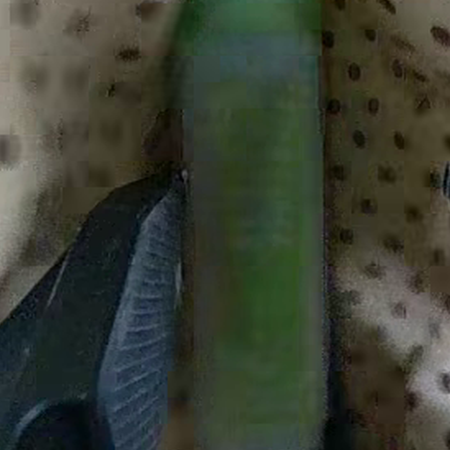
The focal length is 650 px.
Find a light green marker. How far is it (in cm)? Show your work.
Position in the image: (255, 235)
Edges: (183, 147), (323, 146)
Size in pixels = √((323 - 183)² + (147 - 146)²) = 140 px
Actual size ≈ 2.3 cm
Depth = focal length × actual size / size in pixels = 650 × 2.3 / 140 = 10.7 cm
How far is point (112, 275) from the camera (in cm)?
7.0
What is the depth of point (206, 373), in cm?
10.4
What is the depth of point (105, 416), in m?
0.06
